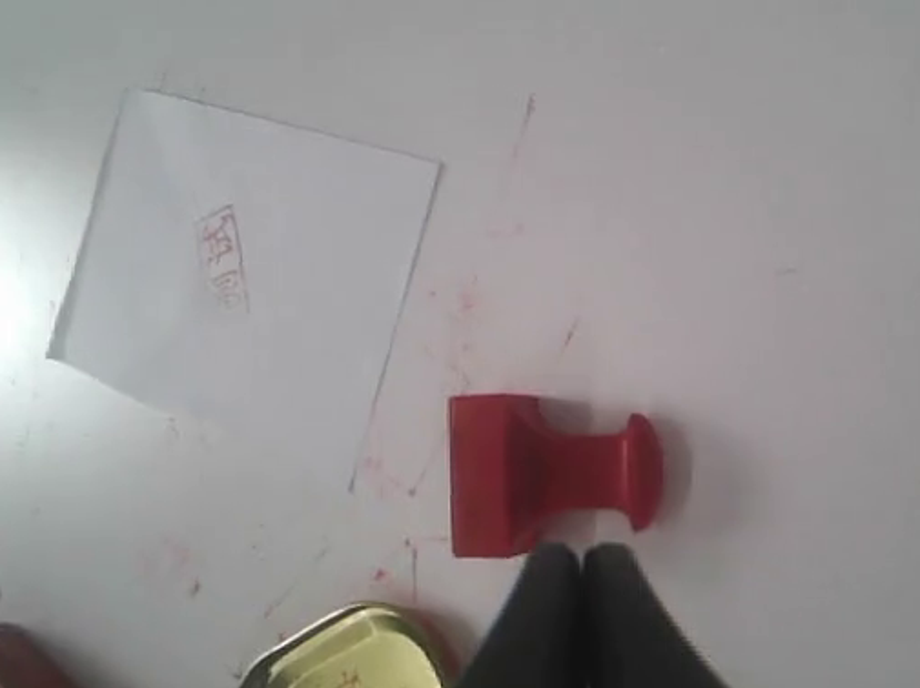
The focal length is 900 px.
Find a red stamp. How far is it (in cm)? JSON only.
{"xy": [219, 237], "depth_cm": 30.6}
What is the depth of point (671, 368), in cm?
22.9
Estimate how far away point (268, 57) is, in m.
0.302
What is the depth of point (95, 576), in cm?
32.5
